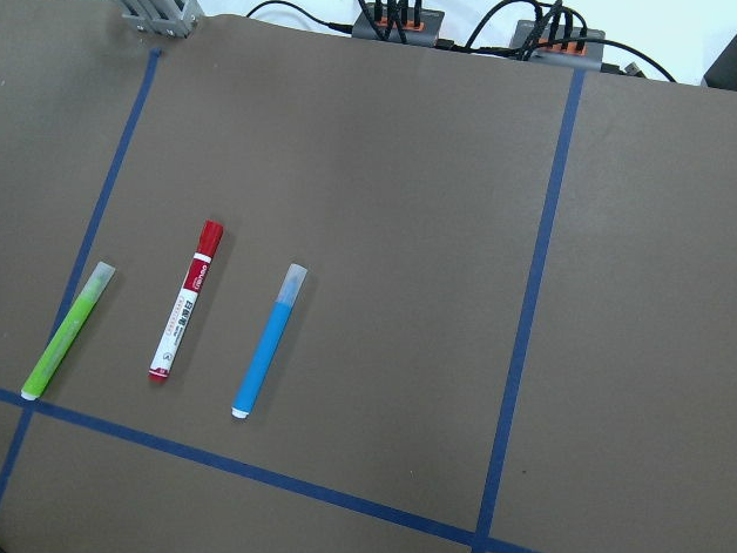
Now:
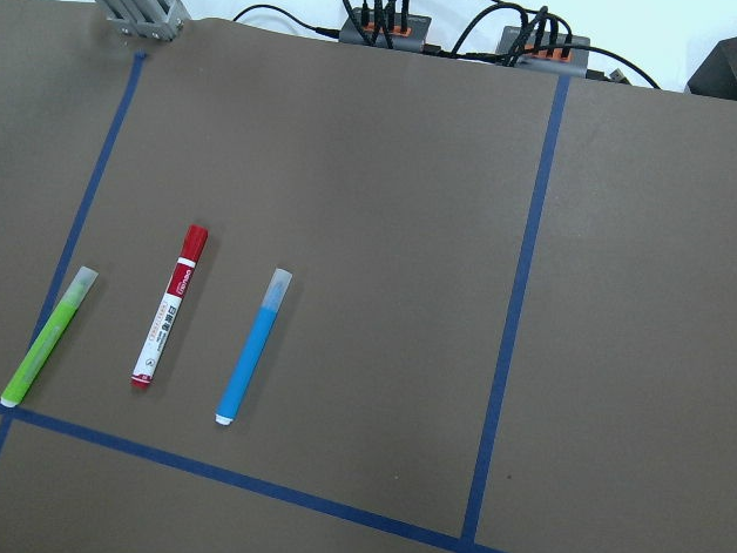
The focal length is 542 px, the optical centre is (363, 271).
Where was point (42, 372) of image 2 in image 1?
[62, 366]
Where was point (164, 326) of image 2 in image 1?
[181, 321]
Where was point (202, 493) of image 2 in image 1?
[219, 485]
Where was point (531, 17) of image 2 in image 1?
[545, 10]
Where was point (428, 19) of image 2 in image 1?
[441, 13]
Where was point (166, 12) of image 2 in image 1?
[180, 9]
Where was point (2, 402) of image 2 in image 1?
[23, 395]
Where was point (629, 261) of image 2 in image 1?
[645, 255]
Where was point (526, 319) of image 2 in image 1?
[541, 314]
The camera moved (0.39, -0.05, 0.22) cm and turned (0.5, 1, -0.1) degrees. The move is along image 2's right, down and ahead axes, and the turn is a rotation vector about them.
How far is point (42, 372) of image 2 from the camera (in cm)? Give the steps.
In image 1: (62, 366)
Lens distortion: small
Without the rotation = (62, 366) rotated by (-0.5, -1, 0.1) degrees = (49, 371)
Shift in x = 49 - 42 = 7 px, too small to triangulate
Depth by eye ≈ 47.1 cm
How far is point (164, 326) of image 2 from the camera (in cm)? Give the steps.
In image 1: (181, 321)
Lens distortion: small
Without the rotation = (181, 321) rotated by (-0.5, -1, 0.1) degrees = (170, 326)
Shift in x = 170 - 164 = 6 px, too small to triangulate
Depth by eye ≈ 45.6 cm
